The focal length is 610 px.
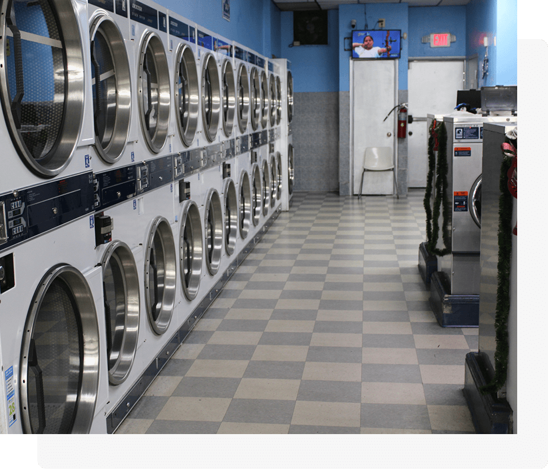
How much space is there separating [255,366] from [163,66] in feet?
6.10

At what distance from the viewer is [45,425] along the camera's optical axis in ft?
7.14

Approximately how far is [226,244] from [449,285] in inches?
80.1

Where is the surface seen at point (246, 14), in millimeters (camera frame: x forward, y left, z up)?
(8531, 389, 3093)

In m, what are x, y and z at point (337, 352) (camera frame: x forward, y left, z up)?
(3.80, -0.40, -0.74)

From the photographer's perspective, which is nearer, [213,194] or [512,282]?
[512,282]

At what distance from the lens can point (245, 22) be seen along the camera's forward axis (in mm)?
8492

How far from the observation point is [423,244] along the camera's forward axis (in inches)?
224

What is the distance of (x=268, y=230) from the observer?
7844 millimetres

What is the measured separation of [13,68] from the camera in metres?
2.37

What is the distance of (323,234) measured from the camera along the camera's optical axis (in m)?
7.48

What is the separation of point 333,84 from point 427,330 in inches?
309

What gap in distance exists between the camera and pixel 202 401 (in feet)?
10.4

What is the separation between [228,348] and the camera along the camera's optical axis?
391cm

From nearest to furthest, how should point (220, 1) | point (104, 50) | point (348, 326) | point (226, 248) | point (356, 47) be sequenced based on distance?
point (104, 50) → point (348, 326) → point (226, 248) → point (220, 1) → point (356, 47)

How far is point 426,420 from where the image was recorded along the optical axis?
2912 millimetres

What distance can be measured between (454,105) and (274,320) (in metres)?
8.17

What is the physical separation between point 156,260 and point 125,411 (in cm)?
100

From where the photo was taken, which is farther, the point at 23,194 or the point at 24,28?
the point at 24,28

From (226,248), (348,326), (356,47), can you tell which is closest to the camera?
(348,326)

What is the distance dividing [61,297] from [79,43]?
947mm

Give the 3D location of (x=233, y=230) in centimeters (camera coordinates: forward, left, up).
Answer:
(577, 39, 4)

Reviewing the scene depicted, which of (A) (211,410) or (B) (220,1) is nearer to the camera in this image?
(A) (211,410)
